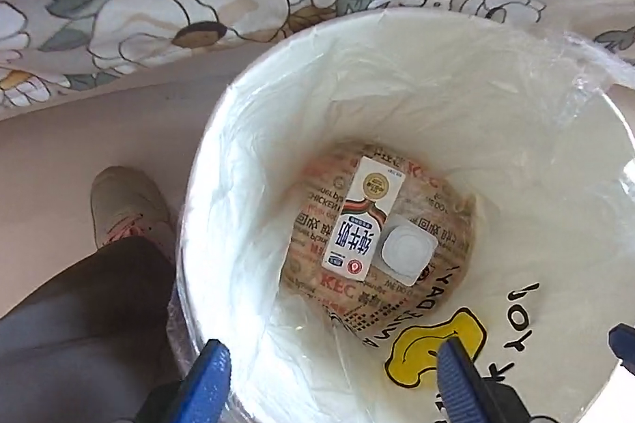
Q: Which half, bottom or top, does the white trash bin at x=598, y=172 occupy after the frame is given a three-quarter turn clockwise?
A: Top.
Q: If this photo were rotated a quarter turn clockwise, which part would the white trash bin at x=598, y=172 end up in, bottom or top?
A: Bottom.
